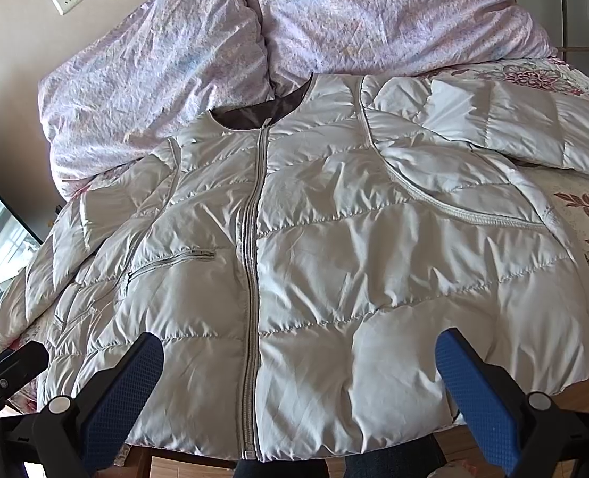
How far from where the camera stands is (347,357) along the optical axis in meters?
0.216

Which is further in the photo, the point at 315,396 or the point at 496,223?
the point at 496,223

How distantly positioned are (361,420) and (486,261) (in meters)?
0.151

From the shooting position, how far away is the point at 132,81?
23.18 inches

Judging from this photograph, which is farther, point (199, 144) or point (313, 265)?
point (199, 144)

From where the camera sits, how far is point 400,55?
49.7 cm

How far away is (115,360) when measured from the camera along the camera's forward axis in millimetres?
266

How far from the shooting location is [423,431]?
16.5cm

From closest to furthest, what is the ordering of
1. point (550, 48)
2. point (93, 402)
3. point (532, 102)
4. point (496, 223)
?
point (93, 402), point (496, 223), point (532, 102), point (550, 48)

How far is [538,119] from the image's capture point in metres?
0.298

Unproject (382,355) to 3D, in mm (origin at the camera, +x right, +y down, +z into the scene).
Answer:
(58, 78, 203)

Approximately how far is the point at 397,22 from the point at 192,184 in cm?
44.3

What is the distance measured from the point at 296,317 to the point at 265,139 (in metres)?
0.314

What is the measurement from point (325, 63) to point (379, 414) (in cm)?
55.4

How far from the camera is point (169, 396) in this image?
0.224 m

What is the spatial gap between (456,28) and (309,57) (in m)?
0.277

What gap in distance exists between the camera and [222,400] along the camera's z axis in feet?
0.726

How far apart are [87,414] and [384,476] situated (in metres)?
0.396

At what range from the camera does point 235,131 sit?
526mm

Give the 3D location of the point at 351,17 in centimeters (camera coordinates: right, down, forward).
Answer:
(10.0, -39.1, 47.8)

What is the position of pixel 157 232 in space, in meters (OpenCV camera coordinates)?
(-0.162, -0.008, 0.363)

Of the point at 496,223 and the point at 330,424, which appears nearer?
the point at 330,424

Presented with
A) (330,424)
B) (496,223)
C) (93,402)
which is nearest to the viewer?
(93,402)
